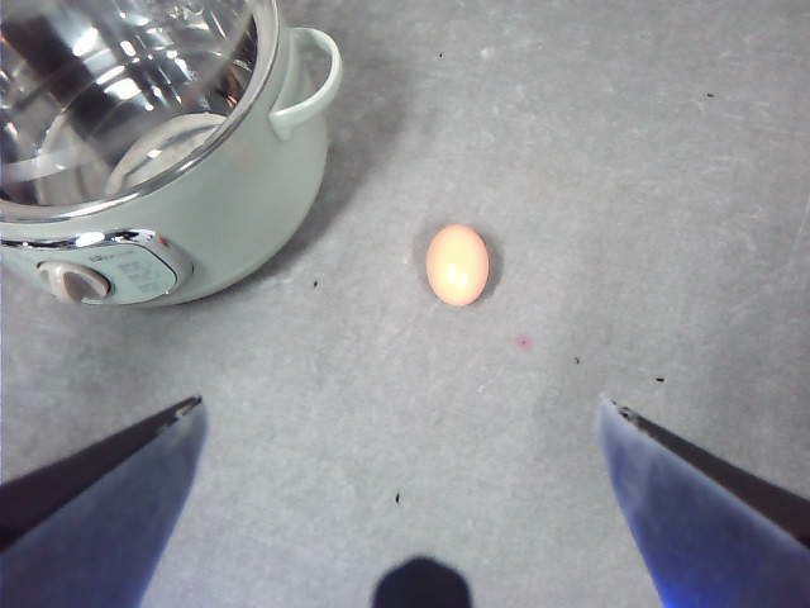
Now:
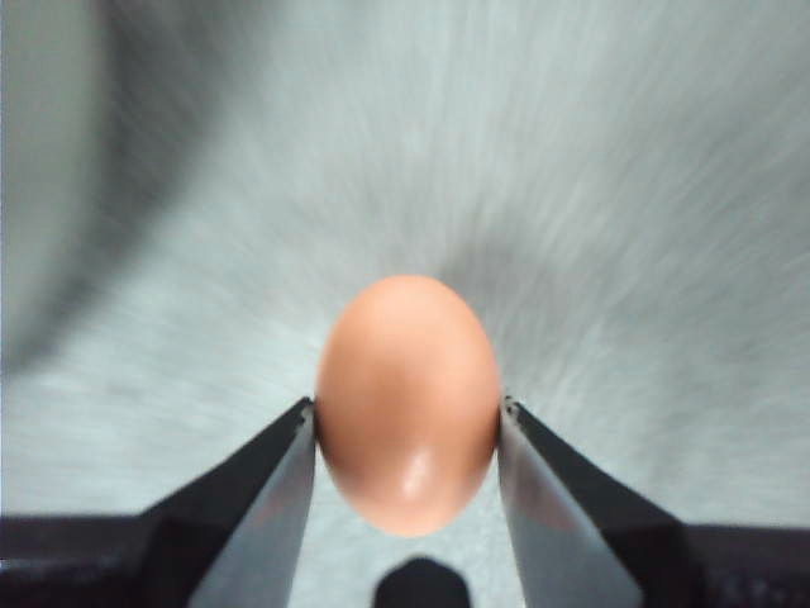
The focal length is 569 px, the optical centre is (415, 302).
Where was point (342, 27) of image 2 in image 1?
[418, 139]
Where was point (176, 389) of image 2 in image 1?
[338, 283]
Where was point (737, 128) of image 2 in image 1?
[586, 174]
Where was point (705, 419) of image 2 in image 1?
[580, 288]
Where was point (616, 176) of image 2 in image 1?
[536, 193]
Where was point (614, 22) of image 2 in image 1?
[532, 136]
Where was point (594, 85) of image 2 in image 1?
[525, 159]
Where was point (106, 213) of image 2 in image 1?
[311, 211]
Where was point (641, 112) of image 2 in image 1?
[545, 169]
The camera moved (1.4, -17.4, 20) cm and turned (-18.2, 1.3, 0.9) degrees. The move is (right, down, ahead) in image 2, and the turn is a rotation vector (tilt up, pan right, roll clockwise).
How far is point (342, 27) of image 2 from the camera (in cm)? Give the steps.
In image 1: (418, 139)
Lens distortion: small
Corrected for the turn = (418, 139) rotated by (18.2, -1.3, -0.9) degrees = (400, -84)
Parallax in y = -84 - 27 = -111 px
Pixels from centre = -84 - 302 = -386 px
Depth = (focal length * move down - pixels from centre * move ahead) / parallax = (569 * (-17.4) - (-386) * 20) / (-111) = (-9900.6 - (-7720)) / (-111) = -2180.6 / (-111) = 19.6 cm
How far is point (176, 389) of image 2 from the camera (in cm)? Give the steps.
In image 1: (338, 283)
Lens distortion: small
Corrected for the turn = (338, 283) rotated by (18.2, -1.3, -0.9) degrees = (318, 95)
Parallax in y = 95 - 389 = -294 px
Pixels from centre = 95 - 302 = -207 px
Depth = (focal length * move down - pixels from centre * move ahead) / parallax = (569 * (-17.4) - (-207) * 20) / (-294) = (-9900.6 - (-4140)) / (-294) = -5760.6 / (-294) = 19.6 cm
